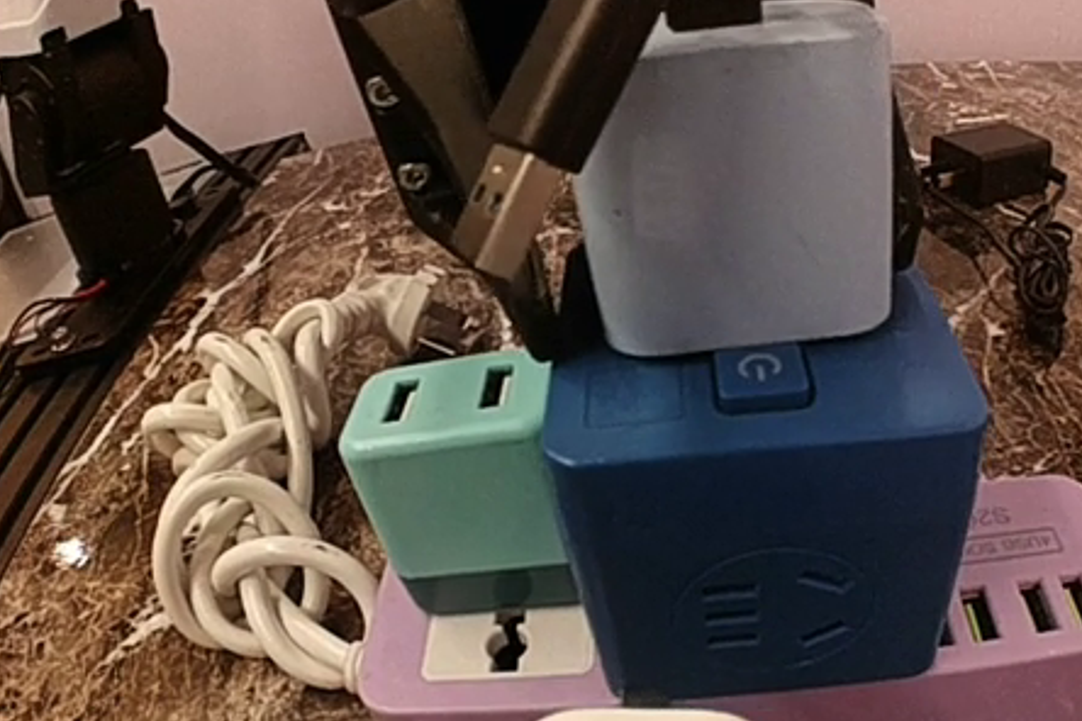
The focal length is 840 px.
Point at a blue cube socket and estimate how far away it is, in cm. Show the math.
Pixel: (766, 502)
Opposite edges: (572, 558), (981, 456)
Apparent size = √((981 − 572)² + (558 − 456)²) = 422 px
Physical size ≈ 5.8 cm
Distance = focal length × physical size / apparent size = 840 × 5.8 / 422 = 11.5 cm
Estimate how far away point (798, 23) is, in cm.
8.9
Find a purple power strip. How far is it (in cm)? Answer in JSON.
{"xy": [1046, 619], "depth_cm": 14.7}
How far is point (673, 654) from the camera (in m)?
0.133
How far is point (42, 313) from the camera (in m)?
0.369
